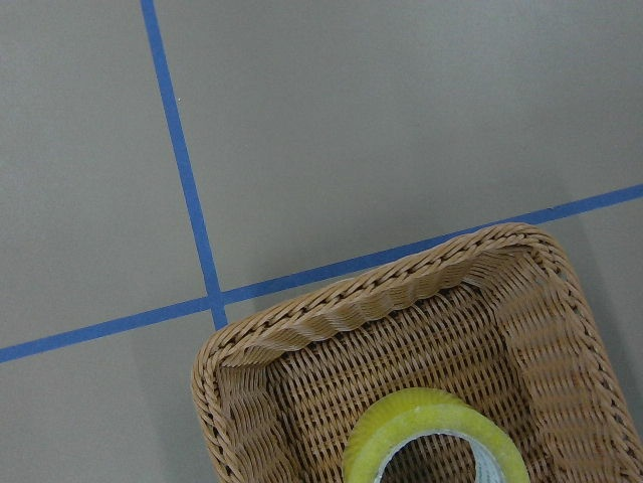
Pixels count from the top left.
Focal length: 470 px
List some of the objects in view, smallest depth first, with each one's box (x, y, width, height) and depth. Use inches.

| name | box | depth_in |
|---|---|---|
| yellow tape roll | [343, 388, 186, 95] | 11.2 |
| brown wicker basket | [193, 224, 450, 259] | 13.4 |

